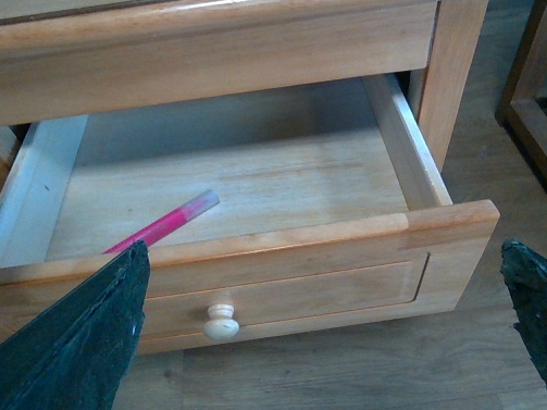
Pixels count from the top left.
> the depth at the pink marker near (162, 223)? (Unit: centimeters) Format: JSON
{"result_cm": 39.4}
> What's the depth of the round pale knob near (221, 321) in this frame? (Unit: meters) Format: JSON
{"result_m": 0.293}
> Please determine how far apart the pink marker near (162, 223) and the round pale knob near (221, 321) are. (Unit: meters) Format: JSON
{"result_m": 0.132}
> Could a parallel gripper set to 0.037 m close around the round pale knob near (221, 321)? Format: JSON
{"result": true}
